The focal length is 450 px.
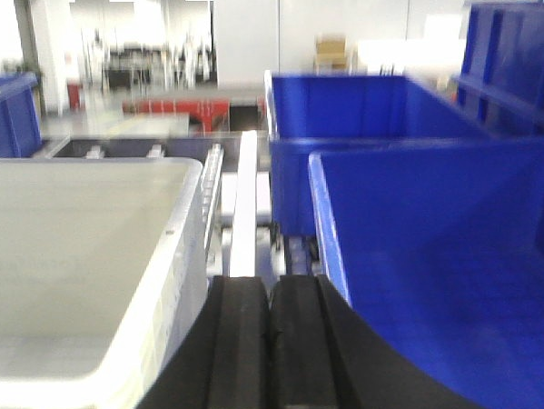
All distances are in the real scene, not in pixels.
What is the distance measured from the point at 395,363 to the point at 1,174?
0.471 meters

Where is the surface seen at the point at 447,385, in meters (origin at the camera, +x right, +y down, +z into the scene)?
(0.175, 0.181, 0.462)

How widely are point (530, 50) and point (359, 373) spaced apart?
0.847 meters

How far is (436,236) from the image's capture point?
2.219ft

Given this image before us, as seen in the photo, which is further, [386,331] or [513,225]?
[513,225]

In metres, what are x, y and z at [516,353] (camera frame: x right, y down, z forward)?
(0.262, 0.159, 0.494)

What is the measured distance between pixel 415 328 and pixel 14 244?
0.458 metres

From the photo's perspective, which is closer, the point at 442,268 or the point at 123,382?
the point at 123,382

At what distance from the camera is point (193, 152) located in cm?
108.3

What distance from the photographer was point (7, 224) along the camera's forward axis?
47.3cm

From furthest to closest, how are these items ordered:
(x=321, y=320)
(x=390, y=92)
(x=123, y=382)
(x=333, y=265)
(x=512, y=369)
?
(x=390, y=92) > (x=512, y=369) > (x=333, y=265) > (x=123, y=382) > (x=321, y=320)

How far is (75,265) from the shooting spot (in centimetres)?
49.6

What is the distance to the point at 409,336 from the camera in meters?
0.529

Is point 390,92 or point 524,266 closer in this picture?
point 524,266

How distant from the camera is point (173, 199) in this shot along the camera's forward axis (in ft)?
1.508

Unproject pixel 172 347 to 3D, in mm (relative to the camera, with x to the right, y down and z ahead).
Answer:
(-71, 101, 324)

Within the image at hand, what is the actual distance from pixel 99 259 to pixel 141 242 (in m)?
0.052

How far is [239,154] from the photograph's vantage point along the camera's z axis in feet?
3.600

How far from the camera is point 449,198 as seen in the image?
65.3cm

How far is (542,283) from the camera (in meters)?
0.604

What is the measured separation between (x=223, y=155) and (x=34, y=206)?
659 millimetres

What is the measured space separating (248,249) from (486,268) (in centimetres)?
35.0

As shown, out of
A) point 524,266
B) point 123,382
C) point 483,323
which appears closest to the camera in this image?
point 123,382
